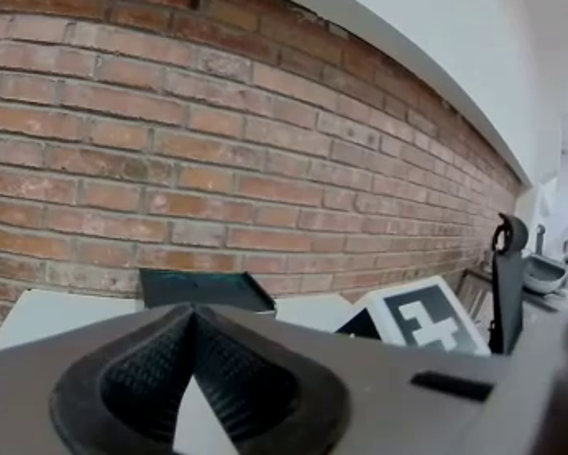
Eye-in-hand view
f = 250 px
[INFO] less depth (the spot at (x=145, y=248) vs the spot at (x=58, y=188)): The spot at (x=58, y=188).
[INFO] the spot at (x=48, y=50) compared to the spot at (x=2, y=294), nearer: The spot at (x=48, y=50).
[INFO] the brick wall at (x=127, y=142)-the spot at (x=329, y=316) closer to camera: The brick wall at (x=127, y=142).
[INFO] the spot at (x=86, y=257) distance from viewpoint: 38 centimetres.
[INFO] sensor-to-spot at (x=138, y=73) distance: 33 centimetres.
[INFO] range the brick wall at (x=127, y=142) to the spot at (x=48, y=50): 23 centimetres.
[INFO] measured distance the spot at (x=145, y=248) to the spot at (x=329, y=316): 48 centimetres.
